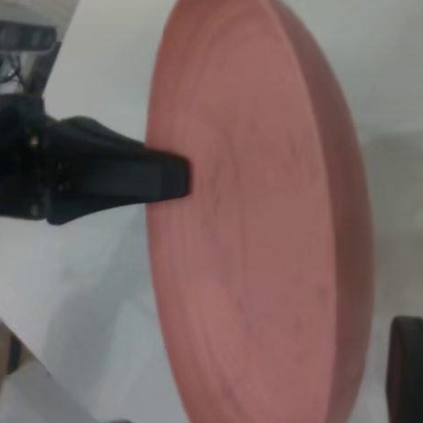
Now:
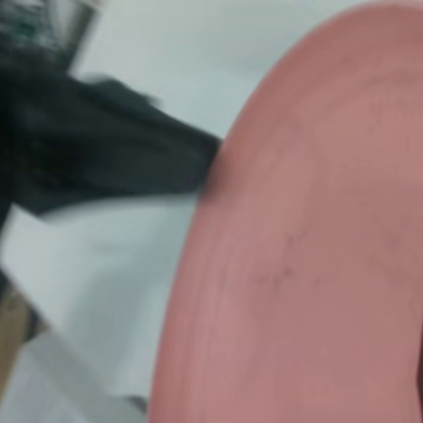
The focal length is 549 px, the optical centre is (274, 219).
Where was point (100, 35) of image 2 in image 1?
[70, 63]
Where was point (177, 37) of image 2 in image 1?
[144, 64]
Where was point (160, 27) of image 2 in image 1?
[128, 55]
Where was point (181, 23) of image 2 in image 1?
[149, 50]
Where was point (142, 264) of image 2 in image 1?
[114, 286]
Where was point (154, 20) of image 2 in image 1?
[122, 48]
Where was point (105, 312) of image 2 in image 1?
[78, 334]
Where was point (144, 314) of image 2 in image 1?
[117, 335]
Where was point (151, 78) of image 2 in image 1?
[120, 103]
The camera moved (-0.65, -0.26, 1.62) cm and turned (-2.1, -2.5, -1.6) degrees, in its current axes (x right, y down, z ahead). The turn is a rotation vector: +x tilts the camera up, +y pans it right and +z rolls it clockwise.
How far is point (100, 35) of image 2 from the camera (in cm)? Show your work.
Match in image 1: (70, 63)
Lens distortion: small
Corrected for the turn = (70, 63) rotated by (2.1, 2.5, 1.6) degrees = (99, 38)
Parallax in y = 38 - 35 = 3 px, too small to triangulate
Depth: about 64.5 cm
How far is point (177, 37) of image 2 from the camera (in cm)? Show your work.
Match in image 1: (144, 64)
Lens distortion: small
Corrected for the turn = (144, 64) rotated by (2.1, 2.5, 1.6) degrees = (172, 40)
Parallax in x = 172 - 177 = -5 px, too small to triangulate
Depth: about 53.6 cm
